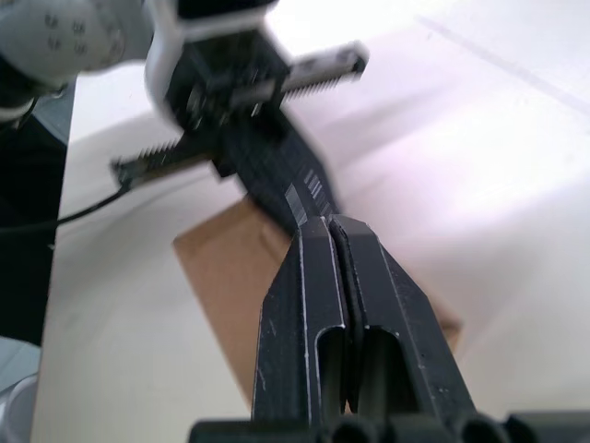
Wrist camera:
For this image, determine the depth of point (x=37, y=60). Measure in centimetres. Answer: 19.0 centimetres
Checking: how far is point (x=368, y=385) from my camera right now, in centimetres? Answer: 6.3 centimetres
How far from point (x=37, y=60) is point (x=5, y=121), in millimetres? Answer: 72 millimetres
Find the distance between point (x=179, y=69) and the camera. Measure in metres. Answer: 0.140 metres
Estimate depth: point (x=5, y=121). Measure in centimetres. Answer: 23.5 centimetres
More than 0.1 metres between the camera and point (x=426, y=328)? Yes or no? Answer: No
